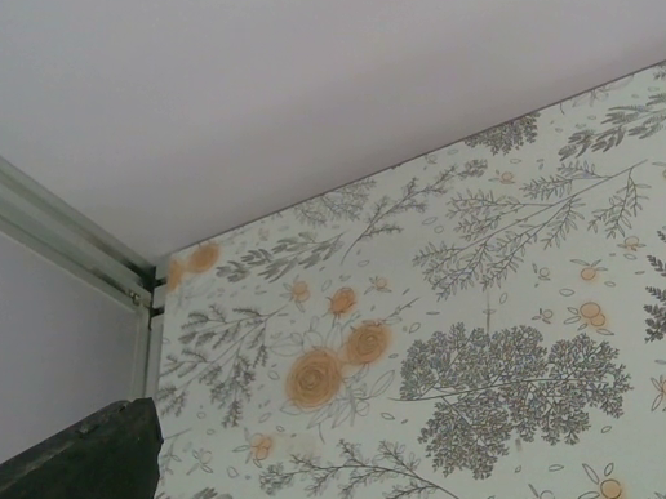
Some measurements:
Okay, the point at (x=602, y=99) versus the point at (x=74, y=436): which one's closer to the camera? The point at (x=74, y=436) is nearer the lens.
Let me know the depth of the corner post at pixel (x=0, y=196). 41.6 cm.
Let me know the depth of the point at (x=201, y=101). 39.6 cm.
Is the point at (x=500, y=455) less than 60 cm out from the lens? yes
